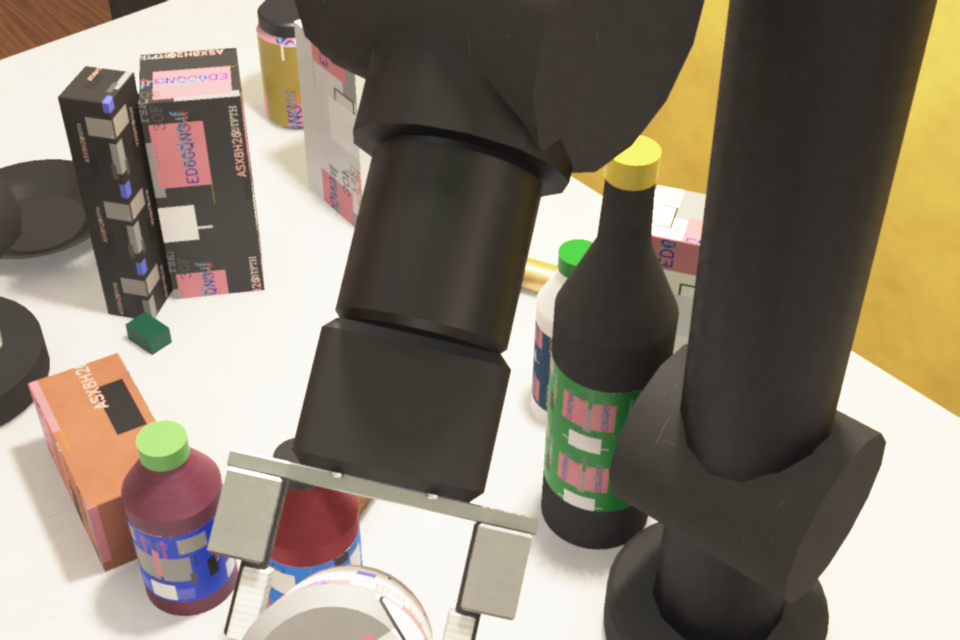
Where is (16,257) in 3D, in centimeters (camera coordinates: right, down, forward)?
(-38.8, -5.2, 107.9)

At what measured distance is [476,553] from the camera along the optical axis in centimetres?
44.1

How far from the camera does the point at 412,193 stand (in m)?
0.440

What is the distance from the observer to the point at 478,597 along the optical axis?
1.441 ft

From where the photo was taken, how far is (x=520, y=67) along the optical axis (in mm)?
423

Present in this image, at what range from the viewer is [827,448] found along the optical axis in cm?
67.4

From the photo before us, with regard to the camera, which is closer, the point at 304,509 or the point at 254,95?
the point at 304,509

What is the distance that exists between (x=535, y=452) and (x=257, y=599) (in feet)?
1.716

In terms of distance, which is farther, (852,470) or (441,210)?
(852,470)

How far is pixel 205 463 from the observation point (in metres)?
0.794

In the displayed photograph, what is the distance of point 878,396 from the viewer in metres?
0.998

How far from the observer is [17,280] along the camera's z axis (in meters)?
1.089

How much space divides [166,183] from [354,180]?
0.580 feet

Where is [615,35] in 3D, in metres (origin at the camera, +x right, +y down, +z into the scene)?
(0.047, -0.099, 0.448)

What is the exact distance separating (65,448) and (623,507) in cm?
37.3

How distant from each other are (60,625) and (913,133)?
2.739 feet

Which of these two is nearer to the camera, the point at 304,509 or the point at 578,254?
the point at 304,509
